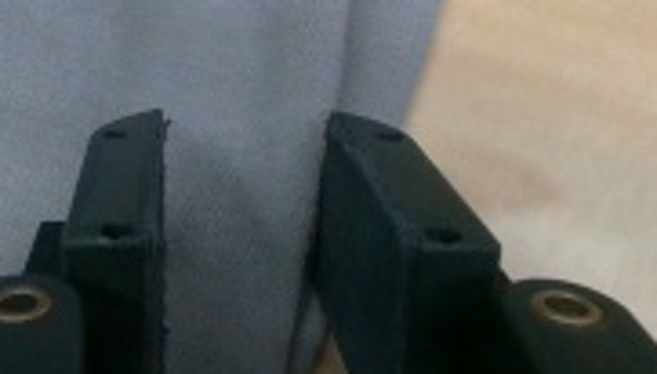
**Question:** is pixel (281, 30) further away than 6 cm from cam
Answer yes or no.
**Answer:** Yes.

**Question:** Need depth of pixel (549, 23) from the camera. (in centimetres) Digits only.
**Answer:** 13.9

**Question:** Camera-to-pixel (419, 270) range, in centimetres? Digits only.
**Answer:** 7.6

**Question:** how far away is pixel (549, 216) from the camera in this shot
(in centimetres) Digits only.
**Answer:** 12.6

